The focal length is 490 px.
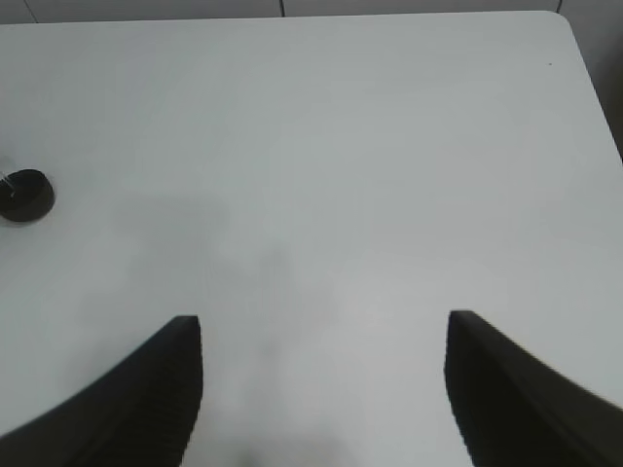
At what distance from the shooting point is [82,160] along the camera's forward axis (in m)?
0.474

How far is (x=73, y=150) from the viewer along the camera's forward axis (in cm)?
48.2

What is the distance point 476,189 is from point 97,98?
401mm

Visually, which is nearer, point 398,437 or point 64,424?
point 64,424

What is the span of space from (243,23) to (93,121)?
22.1 centimetres

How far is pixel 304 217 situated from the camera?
0.428m

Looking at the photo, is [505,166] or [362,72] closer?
[505,166]

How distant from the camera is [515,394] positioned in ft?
0.266

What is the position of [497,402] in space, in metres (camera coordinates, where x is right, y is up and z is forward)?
(0.029, -0.029, 0.078)

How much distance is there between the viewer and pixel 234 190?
0.448 m

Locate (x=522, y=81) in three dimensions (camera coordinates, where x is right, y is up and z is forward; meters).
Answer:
(0.225, 0.145, 0.525)

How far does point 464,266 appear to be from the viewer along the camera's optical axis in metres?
0.395

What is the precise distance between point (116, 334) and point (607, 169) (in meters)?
0.444

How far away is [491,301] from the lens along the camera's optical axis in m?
0.376

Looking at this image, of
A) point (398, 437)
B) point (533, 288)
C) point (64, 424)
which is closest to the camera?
point (64, 424)

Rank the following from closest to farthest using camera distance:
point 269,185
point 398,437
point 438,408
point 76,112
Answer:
1. point 438,408
2. point 398,437
3. point 269,185
4. point 76,112

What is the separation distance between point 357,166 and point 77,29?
1.324 feet

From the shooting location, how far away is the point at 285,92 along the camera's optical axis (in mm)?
526

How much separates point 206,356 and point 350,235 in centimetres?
32.6

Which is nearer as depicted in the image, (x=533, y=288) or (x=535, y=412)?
(x=535, y=412)

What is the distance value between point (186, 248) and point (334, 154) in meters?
0.166

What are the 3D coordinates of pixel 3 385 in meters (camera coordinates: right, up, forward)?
(-0.218, -0.120, 0.347)

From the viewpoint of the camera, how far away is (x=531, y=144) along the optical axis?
1.543 ft
